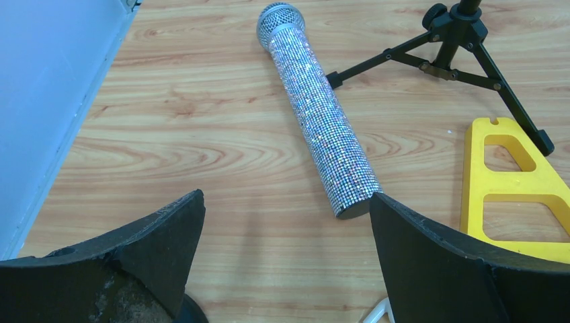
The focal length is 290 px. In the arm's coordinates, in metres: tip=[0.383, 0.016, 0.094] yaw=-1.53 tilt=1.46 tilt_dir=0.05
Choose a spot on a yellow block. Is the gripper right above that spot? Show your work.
Yellow block: pixel (535, 184)
Spot straight below the gripper: (300, 245)
Offset right in the picture ≈ 0.175 m
Offset up in the picture ≈ 0.035 m
Picture right, in the arm's axes = (cos(yaw), sin(yaw)) = (cos(-1.53), sin(-1.53)) = (0.041, -0.999)
Picture up, in the arm's axes = (-sin(yaw), cos(yaw)) = (0.999, 0.041)
Move = offset right * picture right + offset up * picture up = 0.175 * (0.041, -0.999) + 0.035 * (0.999, 0.041) = (0.042, -0.173) m
New position = tip + move = (0.383, 0.016) + (0.042, -0.173) = (0.425, -0.157) m
Length of the move = sqrt(0.042^2 + (-0.173)^2) = 0.178 m
Lined up (within 0.02 m)? 0.178 >= 0.02, so no
